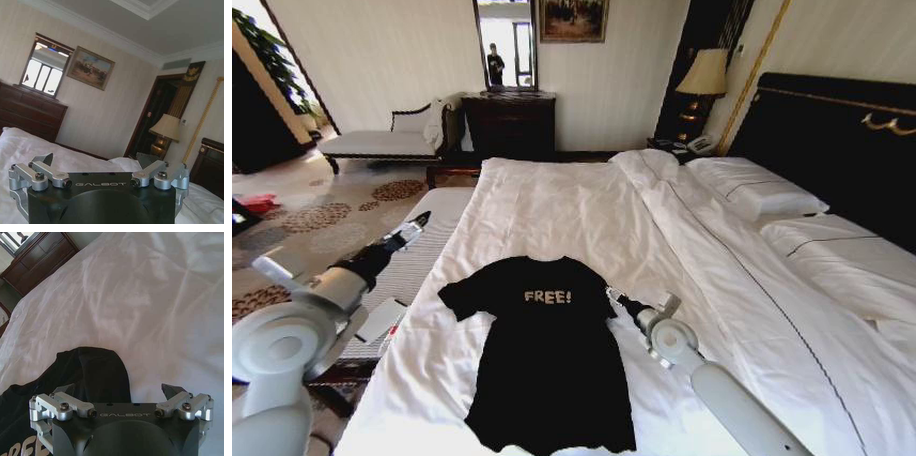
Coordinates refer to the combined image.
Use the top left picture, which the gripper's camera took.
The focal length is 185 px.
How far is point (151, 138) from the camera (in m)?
3.640
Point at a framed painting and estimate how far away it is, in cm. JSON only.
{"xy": [90, 67], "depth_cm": 347.8}
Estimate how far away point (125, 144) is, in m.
3.880
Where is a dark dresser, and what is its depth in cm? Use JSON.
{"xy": [24, 112], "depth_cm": 293.9}
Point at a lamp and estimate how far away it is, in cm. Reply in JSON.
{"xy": [166, 128], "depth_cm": 246.6}
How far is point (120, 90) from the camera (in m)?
3.675
